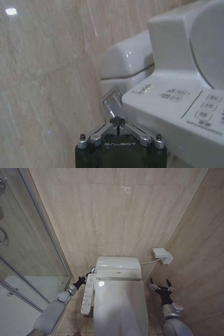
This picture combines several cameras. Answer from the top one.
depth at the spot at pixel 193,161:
4.4 in
